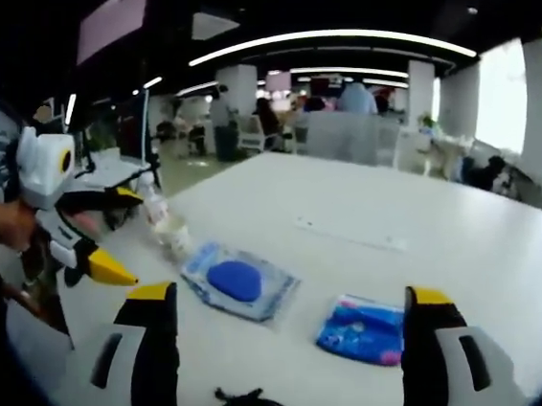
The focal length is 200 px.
- pixel x=256, y=37 depth estimate (cm): 328
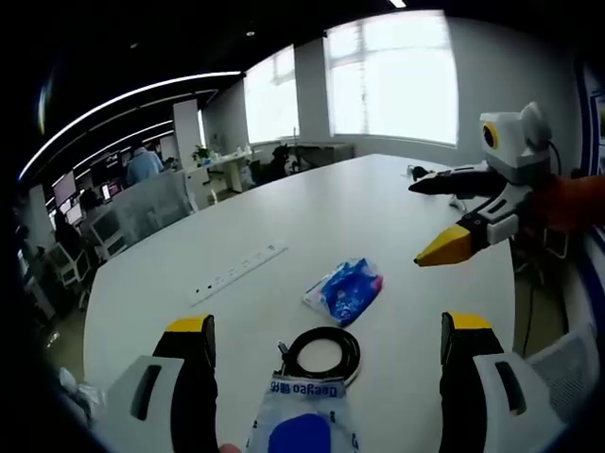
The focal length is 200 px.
- pixel x=372, y=140 depth estimate (cm): 223
